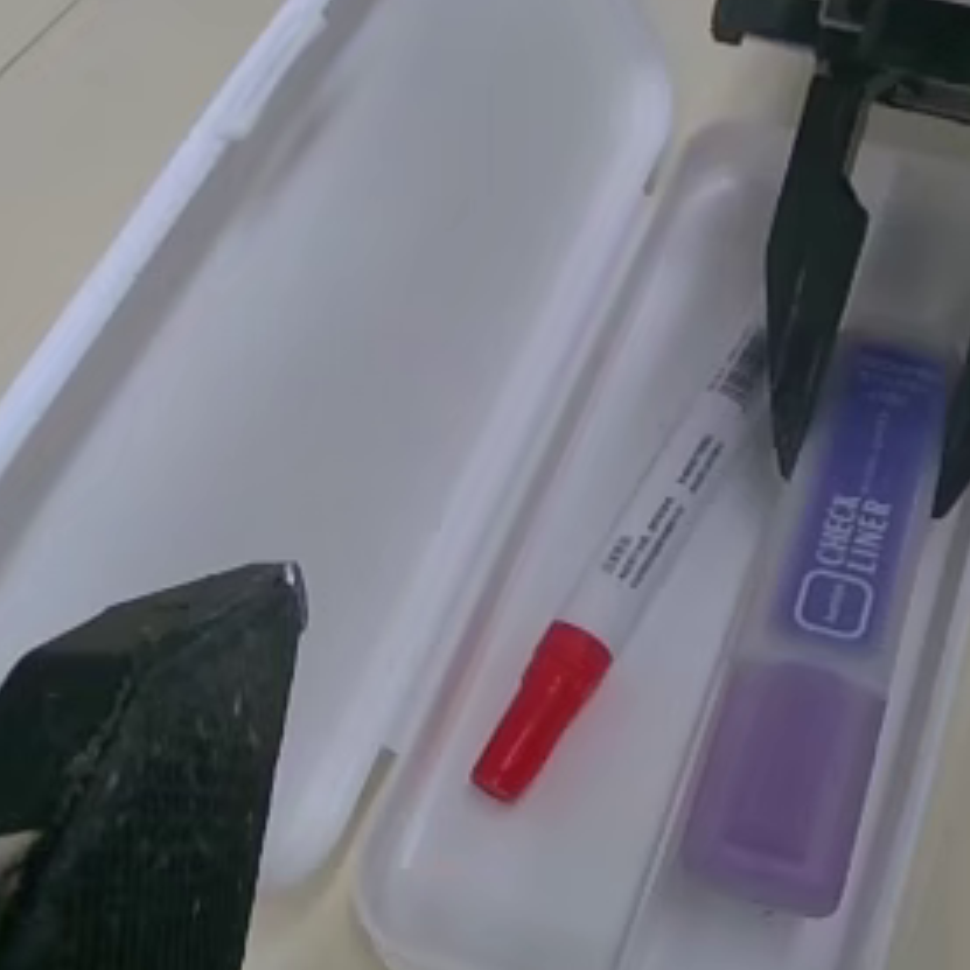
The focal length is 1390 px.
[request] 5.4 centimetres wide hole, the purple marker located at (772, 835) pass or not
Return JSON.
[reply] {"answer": true}
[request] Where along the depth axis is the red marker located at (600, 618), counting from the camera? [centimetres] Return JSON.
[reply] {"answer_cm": 24.6}
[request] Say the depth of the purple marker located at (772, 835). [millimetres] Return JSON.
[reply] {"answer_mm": 221}
